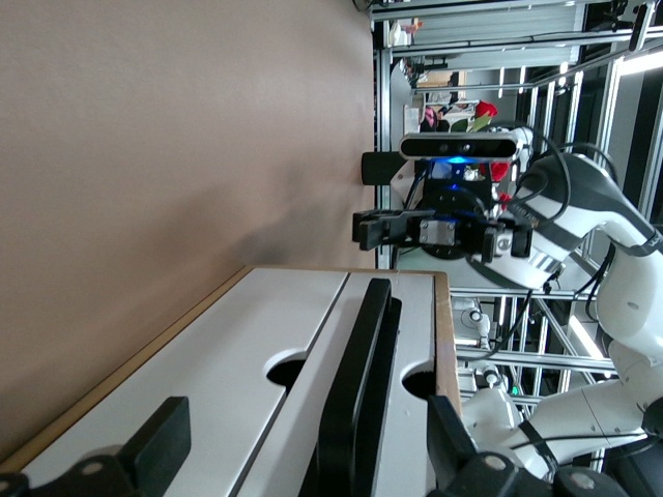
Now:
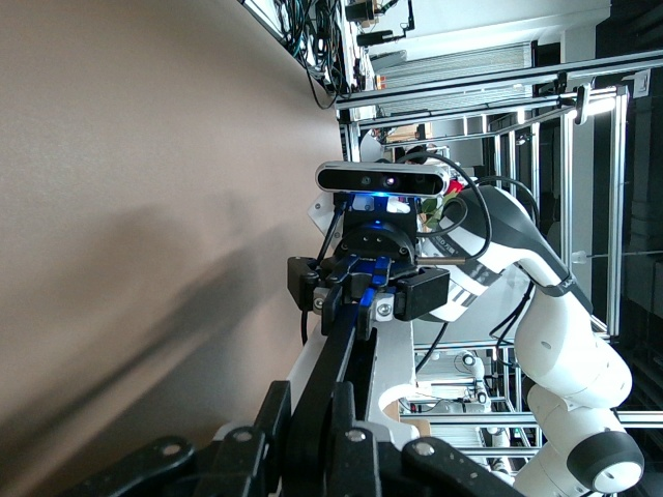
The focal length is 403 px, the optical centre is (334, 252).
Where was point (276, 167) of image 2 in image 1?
[305, 40]
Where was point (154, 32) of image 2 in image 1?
out of view
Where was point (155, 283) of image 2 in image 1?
[179, 80]
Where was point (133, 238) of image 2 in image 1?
[158, 19]
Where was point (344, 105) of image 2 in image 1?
[380, 15]
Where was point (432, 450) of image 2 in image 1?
on the gripper
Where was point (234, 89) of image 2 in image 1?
out of view
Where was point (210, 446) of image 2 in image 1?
on the gripper
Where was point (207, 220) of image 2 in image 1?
[234, 50]
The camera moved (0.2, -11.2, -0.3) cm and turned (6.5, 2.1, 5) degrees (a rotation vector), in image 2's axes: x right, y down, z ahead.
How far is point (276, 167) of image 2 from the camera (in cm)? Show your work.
In image 1: (305, 40)
Lens distortion: small
Corrected for the turn = (305, 40) rotated by (-6.5, -2.1, -5) degrees = (276, 98)
Parallax in y = 98 - 167 = -69 px
Pixels from centre = 98 - 252 = -154 px
Depth = (focal length × move down - pixels from centre × move ahead) / parallax = (403 × (-11.2) - (-154) × (-0.3)) / (-69) = (-4513.6 - 46.2) / (-69) = -4559.8 / (-69) = 66.1 cm
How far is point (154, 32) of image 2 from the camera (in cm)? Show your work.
In image 1: out of view, so can't triangulate
Depth by eye ≈ 34.8 cm
